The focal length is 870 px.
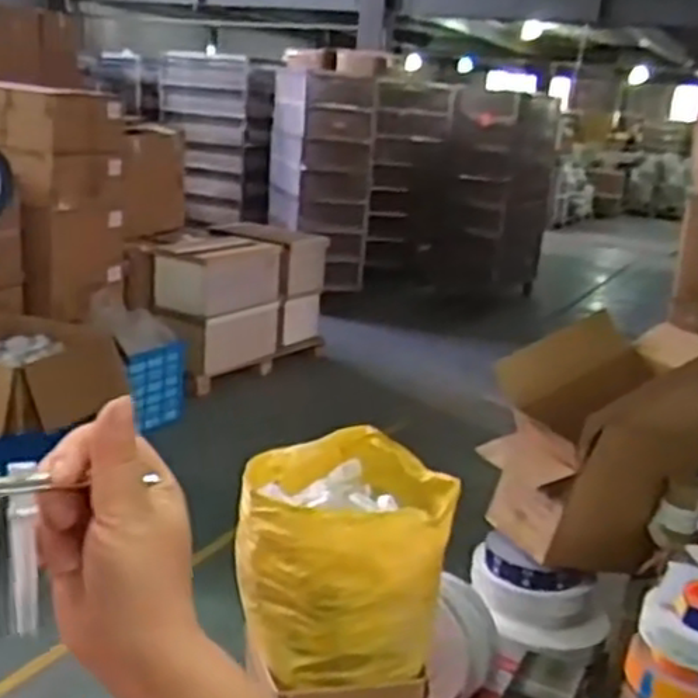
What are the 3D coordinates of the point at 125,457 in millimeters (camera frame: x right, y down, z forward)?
(-95, 46, 372)

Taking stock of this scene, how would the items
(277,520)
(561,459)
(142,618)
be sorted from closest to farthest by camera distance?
(142,618) → (277,520) → (561,459)

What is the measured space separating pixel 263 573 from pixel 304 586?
0.10 metres

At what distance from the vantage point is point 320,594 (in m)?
1.35

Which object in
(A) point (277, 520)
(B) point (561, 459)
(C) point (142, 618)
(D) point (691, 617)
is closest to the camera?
(C) point (142, 618)

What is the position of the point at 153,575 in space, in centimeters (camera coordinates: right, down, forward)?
(-8.2, 9.5, 36.4)

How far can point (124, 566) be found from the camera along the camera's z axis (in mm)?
360

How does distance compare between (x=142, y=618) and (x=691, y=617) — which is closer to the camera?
(x=142, y=618)

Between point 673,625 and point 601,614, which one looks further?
point 601,614

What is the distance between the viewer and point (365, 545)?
1346 mm

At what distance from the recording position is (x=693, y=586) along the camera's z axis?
1.65 m

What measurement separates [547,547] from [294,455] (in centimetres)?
86.1

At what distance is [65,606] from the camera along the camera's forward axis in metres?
0.38

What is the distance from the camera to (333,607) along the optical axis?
1351 mm

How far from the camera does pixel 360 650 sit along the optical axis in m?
1.37

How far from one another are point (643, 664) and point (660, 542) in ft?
1.91

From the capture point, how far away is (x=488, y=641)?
2107mm

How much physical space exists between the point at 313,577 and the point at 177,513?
3.257 ft

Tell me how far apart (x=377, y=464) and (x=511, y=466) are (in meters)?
0.64

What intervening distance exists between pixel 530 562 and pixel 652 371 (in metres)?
0.59

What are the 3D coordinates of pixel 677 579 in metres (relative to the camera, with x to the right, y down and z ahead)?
(0.663, 0.465, 1.723)

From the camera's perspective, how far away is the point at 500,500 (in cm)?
230.4

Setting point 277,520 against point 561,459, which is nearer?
point 277,520
